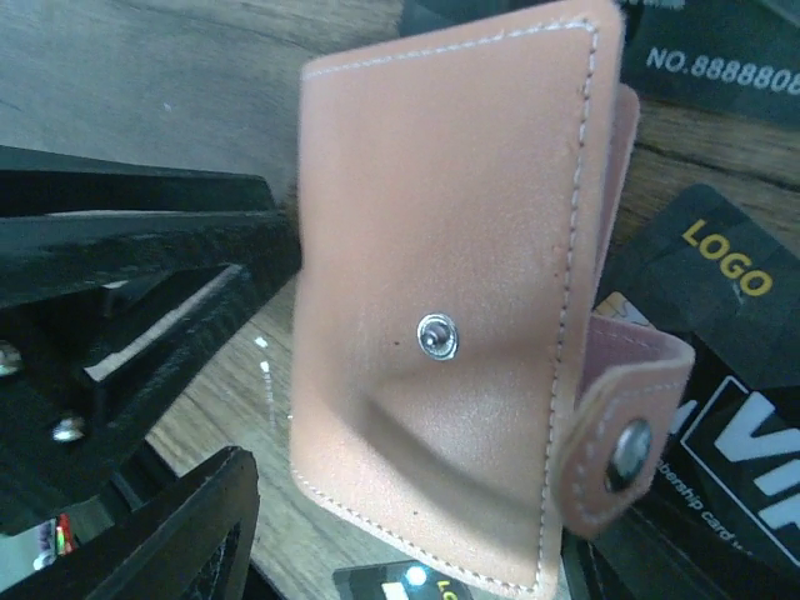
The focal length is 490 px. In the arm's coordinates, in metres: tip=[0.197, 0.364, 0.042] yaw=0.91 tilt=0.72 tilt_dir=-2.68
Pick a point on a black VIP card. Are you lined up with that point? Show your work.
Black VIP card: pixel (409, 580)
Spot straight below the gripper: (419, 467)
Gap right in the picture ≈ -0.020 m
Gap up in the picture ≈ -0.051 m
Picture right, in the arm's axes = (cos(yaw), sin(yaw)) = (cos(0.91), sin(0.91)) = (0.614, 0.790)
Picture up, in the arm's axes = (-sin(yaw), cos(yaw)) = (-0.790, 0.614)
Move = gap right · picture right + gap up · picture up = -0.020 · (0.614, 0.790) + (-0.051) · (-0.790, 0.614) = (0.028, -0.047) m
Target = tip + move = (0.197, 0.364) + (0.028, -0.047) = (0.225, 0.317) m
Length of the move = √(0.028² + (-0.047)²) = 0.055 m
Lined up (within 0.02 m)? 0.055 ≥ 0.02, so no
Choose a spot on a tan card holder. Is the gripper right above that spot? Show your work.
Tan card holder: pixel (473, 415)
Spot straight below the gripper: (419, 467)
Gap right in the picture ≈ 0.013 m
Gap up in the picture ≈ 0.014 m
Picture right, in the arm's axes = (cos(yaw), sin(yaw)) = (cos(0.91), sin(0.91)) = (0.614, 0.790)
Picture up, in the arm's axes = (-sin(yaw), cos(yaw)) = (-0.790, 0.614)
Move = gap right · picture right + gap up · picture up = 0.013 · (0.614, 0.790) + 0.014 · (-0.790, 0.614) = (-0.003, 0.019) m
Target = tip + move = (0.197, 0.364) + (-0.003, 0.019) = (0.194, 0.383) m
Length of the move = √((-0.003)² + 0.019²) = 0.019 m
Lined up (within 0.02 m)? 0.019 < 0.02, so yes
